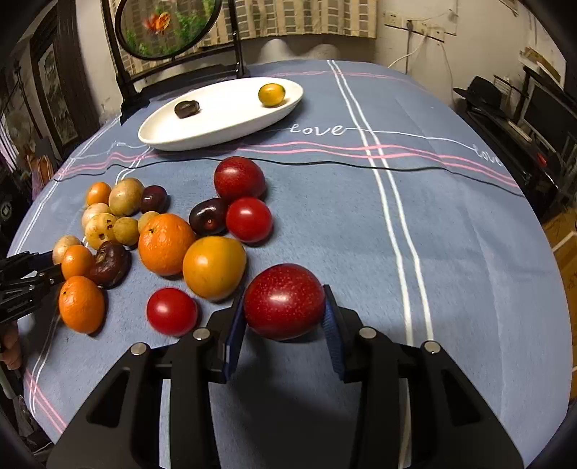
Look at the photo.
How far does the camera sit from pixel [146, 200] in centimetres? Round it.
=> Approx. 17 cm.
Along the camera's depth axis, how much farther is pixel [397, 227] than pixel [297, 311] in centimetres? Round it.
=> Approx. 6 cm.
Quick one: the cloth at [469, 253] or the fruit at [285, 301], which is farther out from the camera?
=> The cloth.
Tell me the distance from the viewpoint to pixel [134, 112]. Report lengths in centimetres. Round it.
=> Approx. 45 cm.
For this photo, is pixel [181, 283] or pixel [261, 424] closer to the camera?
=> Pixel [261, 424].
